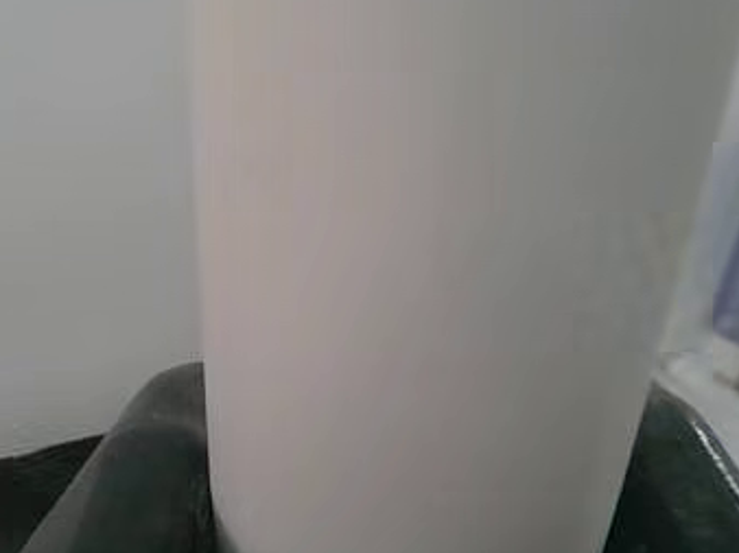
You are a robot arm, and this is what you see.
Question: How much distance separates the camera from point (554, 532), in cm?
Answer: about 6.1 centimeters

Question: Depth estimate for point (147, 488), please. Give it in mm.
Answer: about 62 millimeters

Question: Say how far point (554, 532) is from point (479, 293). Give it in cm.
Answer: about 1.9 centimeters

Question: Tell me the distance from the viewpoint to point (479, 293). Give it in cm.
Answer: about 5.4 centimeters

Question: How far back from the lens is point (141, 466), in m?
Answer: about 0.064 meters

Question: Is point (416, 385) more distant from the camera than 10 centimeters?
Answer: nope

